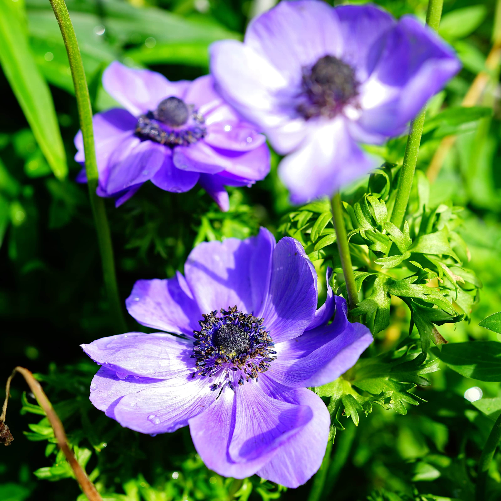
**At what distance from the camera does the fuzzy flower center dome @ 231,348 appear? (Unit: cm)**
about 20.6 cm

**At what distance from the camera does the green flower stem @ 343,251 appear? (Unit: cm)**
about 17.4 cm

**At what distance from the camera does the light purple anemone flower @ 232,358 appear? (Unit: cm)**
about 20.7 cm

**At what distance from the camera does the violet flower petal @ 405,76 appear? (Unit: cm)**
about 16.0 cm

**How wide is the light purple anemone flower @ 232,358, so I know how far to open the claw? (Unit: cm)**
about 7.4 cm

**I'd like to know the width of the fuzzy flower center dome @ 231,348. (Unit: cm)**
about 2.2 cm

**How far off is the green flower stem @ 343,251 from the fuzzy flower center dome @ 231,348? (Unit: cm)**
about 5.0 cm

